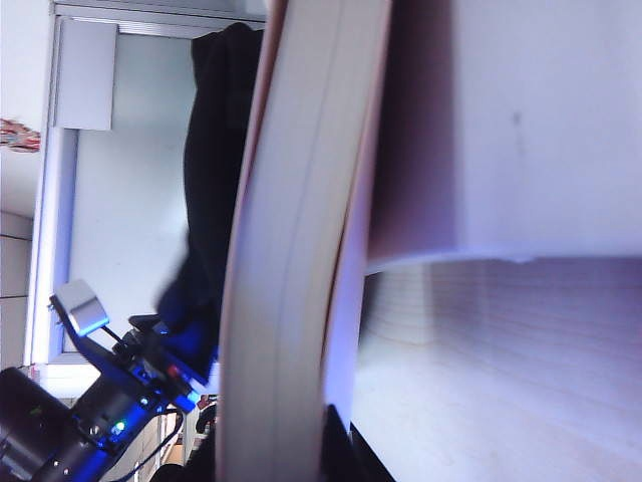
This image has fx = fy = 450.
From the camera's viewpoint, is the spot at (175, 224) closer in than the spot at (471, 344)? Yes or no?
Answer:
no
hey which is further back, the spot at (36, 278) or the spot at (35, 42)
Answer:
the spot at (35, 42)
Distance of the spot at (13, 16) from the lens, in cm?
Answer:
approx. 90 cm
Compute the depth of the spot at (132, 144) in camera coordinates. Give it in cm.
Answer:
approx. 76 cm
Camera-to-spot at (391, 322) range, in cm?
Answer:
approx. 37 cm
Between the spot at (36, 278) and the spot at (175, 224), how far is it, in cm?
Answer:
approx. 22 cm
